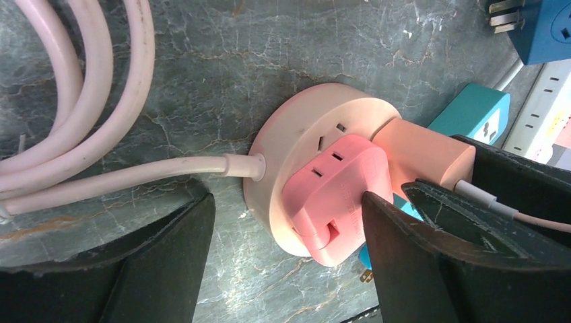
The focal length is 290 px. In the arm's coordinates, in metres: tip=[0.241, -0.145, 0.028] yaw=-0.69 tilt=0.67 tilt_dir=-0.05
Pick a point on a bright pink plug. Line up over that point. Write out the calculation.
Bright pink plug: at (345, 171)
Where the gripper would land: (286, 198)
Error right in the image ≈ 0.018 m
Error up in the image ≈ 0.020 m
Image right, in the arm's axes = (cos(yaw), sin(yaw)) = (cos(-0.69), sin(-0.69)) = (0.771, -0.637)
Image up, in the arm's axes = (-sin(yaw), cos(yaw)) = (0.637, 0.771)
Move = error right × image right + error up × image up = 0.018 × (0.771, -0.637) + 0.020 × (0.637, 0.771) = (0.027, 0.004) m
Target = tip + move = (0.241, -0.145) + (0.027, 0.004) = (0.268, -0.141) m
Distance to move = √(0.027² + 0.004²) = 0.027 m
Lined up before moving (within 0.02 m)? 0.027 ≥ 0.02, so no
